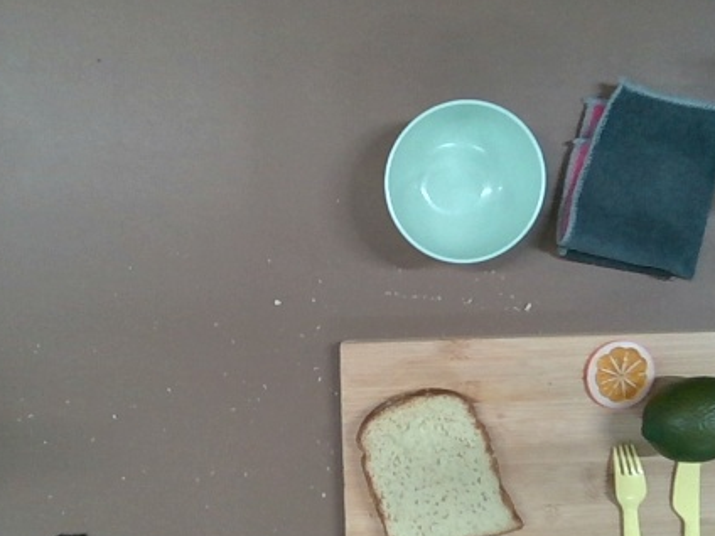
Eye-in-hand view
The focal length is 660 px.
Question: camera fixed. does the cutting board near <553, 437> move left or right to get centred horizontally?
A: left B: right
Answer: A

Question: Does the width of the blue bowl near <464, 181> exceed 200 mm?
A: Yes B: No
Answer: B

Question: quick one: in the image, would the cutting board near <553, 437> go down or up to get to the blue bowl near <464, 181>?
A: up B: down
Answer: A

